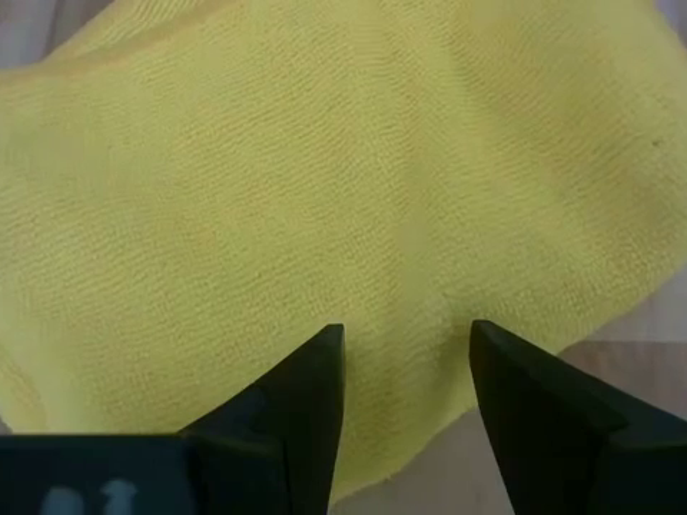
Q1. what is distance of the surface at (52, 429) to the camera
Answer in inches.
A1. 4.8 inches.

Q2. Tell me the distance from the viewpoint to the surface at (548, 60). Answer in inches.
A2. 4.8 inches.

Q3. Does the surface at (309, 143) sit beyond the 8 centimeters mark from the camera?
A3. Yes.

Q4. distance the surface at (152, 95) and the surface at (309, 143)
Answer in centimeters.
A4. 5.1 centimeters.

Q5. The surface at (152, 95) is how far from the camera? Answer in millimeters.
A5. 140 millimeters.

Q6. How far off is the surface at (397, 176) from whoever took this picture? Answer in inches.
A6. 4.9 inches.

